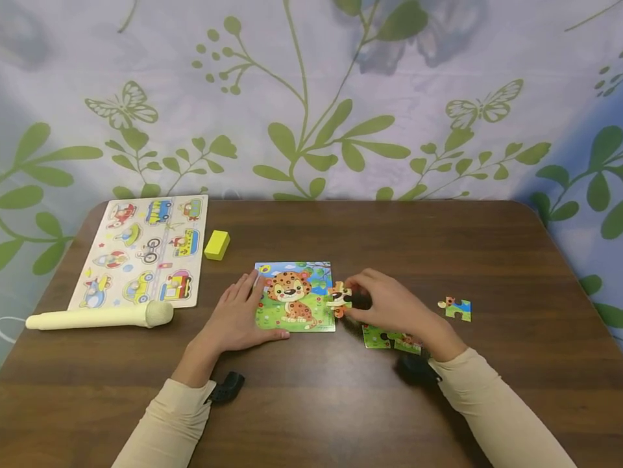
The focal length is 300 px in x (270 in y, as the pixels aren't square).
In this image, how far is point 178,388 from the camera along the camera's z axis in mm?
391

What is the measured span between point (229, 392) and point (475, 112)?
0.63 m

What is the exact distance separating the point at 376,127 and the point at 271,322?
1.398 feet

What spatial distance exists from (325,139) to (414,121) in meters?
0.16

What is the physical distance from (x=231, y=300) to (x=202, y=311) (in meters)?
0.06

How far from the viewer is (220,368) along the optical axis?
1.543 ft

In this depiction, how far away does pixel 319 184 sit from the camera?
0.66 m

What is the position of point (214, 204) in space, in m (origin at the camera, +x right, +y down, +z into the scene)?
(-0.227, -0.077, 0.705)

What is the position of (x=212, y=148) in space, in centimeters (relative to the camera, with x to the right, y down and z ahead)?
(-19.9, -19.0, 60.6)

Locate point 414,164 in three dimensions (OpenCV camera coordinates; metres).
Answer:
(0.211, -0.157, 0.632)

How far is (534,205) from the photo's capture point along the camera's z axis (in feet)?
2.46

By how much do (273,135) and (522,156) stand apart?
495 mm

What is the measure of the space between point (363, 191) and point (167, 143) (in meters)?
0.43

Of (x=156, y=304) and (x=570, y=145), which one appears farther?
(x=570, y=145)

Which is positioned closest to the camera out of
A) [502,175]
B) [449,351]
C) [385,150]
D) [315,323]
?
[449,351]

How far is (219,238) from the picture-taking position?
0.60 metres

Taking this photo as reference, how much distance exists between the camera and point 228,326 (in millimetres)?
458

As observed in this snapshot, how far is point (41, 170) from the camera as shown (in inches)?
22.05

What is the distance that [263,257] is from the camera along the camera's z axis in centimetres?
61.7

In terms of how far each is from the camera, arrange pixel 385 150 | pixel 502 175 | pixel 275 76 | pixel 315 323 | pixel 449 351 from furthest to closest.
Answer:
pixel 502 175
pixel 385 150
pixel 315 323
pixel 275 76
pixel 449 351

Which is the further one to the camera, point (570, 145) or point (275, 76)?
point (570, 145)

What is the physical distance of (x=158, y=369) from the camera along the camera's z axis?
0.49 meters

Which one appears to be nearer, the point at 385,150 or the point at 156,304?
the point at 156,304
